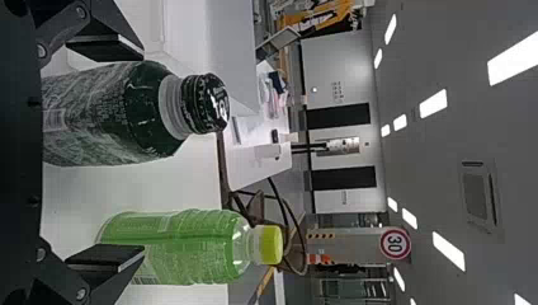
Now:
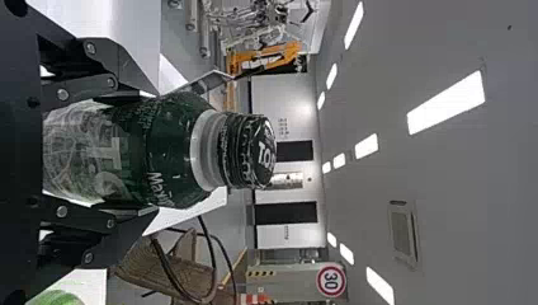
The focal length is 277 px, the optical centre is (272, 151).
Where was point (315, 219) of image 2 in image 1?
[373, 183]
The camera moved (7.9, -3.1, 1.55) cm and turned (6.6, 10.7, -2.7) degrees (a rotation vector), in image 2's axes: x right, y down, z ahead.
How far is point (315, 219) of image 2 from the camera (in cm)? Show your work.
Same point in image 1: (373, 183)
Lens distortion: small
Corrected for the turn = (373, 183) rotated by (-6.6, -10.7, 2.7) degrees = (317, 217)
Disparity in x = 317 - 315 = 2 px, too small to triangulate
Depth by eye ≈ 748.0 cm
